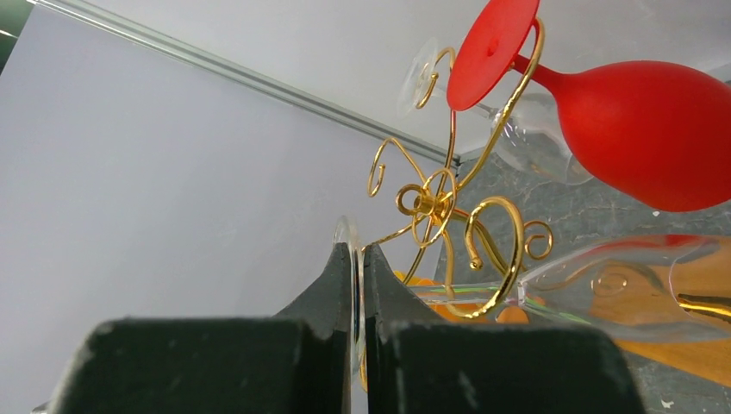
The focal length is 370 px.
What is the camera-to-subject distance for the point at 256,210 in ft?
2.646

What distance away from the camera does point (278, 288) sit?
2.673 ft

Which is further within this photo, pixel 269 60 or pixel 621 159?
pixel 269 60

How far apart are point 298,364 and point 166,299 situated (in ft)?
2.706

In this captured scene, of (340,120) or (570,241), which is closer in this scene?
(570,241)

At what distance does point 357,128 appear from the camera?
87.8cm

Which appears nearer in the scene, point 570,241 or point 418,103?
point 418,103

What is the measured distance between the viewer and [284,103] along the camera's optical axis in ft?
2.742

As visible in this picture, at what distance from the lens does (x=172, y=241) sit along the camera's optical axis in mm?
751

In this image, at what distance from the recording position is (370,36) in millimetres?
569

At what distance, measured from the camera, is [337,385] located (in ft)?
0.184

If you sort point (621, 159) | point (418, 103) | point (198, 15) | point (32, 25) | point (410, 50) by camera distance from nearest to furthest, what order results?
point (621, 159)
point (418, 103)
point (410, 50)
point (198, 15)
point (32, 25)

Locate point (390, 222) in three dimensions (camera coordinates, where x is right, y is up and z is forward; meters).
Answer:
(0.064, -0.034, 0.905)

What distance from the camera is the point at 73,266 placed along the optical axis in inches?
27.37

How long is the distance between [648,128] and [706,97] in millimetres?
34

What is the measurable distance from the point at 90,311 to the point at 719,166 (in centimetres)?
89.6

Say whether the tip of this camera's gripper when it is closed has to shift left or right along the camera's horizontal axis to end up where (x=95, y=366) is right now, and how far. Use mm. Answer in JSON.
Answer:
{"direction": "left", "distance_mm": 22}

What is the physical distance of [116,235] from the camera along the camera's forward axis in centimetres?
72.0

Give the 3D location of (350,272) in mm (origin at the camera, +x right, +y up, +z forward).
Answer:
(-4, -19, 109)

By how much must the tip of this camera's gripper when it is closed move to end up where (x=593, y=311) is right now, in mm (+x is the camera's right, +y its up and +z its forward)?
(135, -43, 65)

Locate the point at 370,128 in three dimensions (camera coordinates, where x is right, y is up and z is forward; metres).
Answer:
(0.015, 0.187, 0.882)

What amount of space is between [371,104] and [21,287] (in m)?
0.746

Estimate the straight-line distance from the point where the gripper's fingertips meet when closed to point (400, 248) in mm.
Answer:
769

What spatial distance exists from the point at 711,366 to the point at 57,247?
952 mm

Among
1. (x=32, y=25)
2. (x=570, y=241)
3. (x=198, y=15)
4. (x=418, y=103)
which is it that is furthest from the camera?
(x=32, y=25)

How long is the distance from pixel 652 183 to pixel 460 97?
125 mm

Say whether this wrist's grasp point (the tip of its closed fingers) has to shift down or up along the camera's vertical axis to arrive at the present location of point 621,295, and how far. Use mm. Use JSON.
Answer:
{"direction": "down", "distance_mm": 34}
